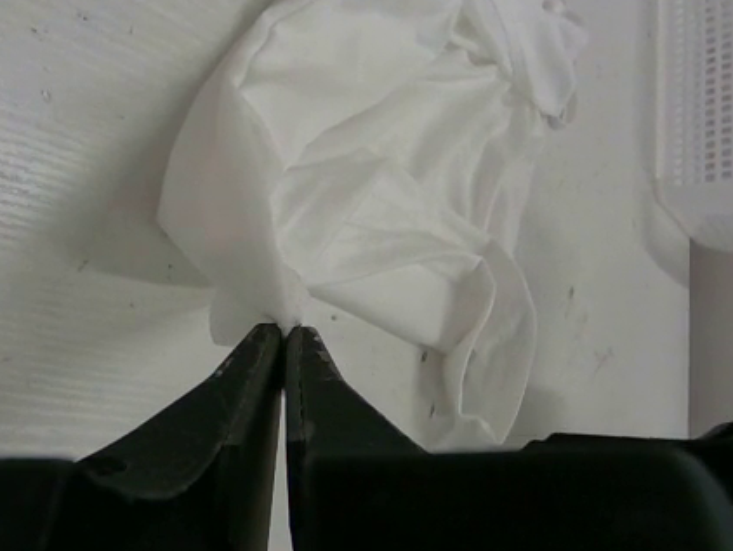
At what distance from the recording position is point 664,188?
0.671 m

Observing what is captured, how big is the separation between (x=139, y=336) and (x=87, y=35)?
0.086 metres

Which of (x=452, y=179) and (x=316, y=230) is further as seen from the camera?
(x=452, y=179)

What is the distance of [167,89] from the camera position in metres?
0.201

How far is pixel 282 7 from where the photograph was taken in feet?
0.727

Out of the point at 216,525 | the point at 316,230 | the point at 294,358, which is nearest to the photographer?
the point at 216,525

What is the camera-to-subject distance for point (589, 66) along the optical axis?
0.525 m

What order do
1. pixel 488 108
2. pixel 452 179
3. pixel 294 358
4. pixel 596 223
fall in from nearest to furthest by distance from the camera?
pixel 294 358 < pixel 452 179 < pixel 488 108 < pixel 596 223

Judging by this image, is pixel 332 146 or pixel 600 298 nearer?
pixel 332 146

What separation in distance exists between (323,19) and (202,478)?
197 millimetres

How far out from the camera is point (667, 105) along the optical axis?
679mm

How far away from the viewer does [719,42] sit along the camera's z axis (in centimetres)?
65.3

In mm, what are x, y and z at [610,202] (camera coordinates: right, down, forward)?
(194, -59, 560)

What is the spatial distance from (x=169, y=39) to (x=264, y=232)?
0.066 m

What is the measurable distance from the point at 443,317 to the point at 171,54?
0.160 m

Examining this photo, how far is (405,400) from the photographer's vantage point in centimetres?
30.8

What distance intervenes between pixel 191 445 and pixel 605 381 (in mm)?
509

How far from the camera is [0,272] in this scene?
159 mm

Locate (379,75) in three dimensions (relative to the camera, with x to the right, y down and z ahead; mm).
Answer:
(5, -76, 259)

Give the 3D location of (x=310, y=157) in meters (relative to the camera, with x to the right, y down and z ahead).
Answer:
(-0.020, -0.041, 0.234)

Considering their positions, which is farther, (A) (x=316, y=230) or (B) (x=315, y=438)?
(A) (x=316, y=230)

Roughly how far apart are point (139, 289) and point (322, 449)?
0.128 m

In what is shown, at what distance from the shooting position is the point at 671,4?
0.698 m
